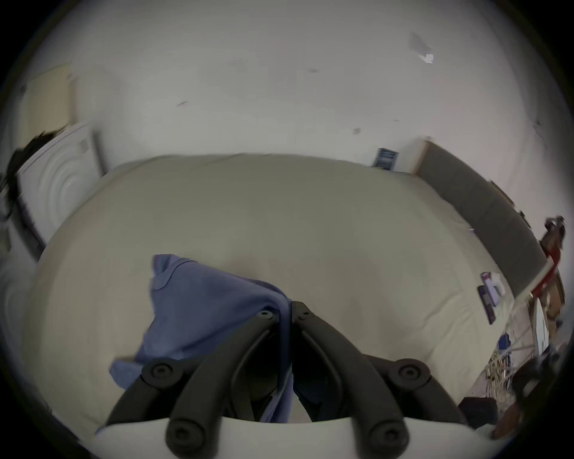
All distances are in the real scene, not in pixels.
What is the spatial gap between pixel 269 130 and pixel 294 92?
24.4 cm

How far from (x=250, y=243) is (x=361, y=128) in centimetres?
96.2

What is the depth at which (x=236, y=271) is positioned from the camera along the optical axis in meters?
0.304

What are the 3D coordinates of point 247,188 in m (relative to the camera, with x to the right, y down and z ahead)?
(-0.128, -0.134, 0.524)

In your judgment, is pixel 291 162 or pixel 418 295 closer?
pixel 418 295

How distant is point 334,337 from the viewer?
0.064 metres

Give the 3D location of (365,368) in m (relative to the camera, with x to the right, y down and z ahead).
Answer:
(0.027, 0.048, 0.042)

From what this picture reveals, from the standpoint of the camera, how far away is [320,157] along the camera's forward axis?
0.932m

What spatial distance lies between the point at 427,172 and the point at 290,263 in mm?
1184

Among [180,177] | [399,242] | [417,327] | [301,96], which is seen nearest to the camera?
[417,327]

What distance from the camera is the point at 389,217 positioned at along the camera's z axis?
514 millimetres

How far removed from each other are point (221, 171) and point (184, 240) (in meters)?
0.365

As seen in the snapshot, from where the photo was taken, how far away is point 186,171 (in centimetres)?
59.0

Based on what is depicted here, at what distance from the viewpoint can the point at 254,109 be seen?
69.4 centimetres

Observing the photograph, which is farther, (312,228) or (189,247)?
(312,228)

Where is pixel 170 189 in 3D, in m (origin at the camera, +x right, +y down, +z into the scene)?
(-0.395, -0.136, 0.476)

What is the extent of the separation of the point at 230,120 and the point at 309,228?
0.702 metres

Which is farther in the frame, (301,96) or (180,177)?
(301,96)

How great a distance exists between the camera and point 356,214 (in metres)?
0.495

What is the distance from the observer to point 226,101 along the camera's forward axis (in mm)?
633

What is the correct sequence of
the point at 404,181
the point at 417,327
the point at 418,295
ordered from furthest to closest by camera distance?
1. the point at 404,181
2. the point at 418,295
3. the point at 417,327

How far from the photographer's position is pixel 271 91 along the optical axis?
645 millimetres

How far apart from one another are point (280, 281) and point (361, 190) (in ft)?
1.685
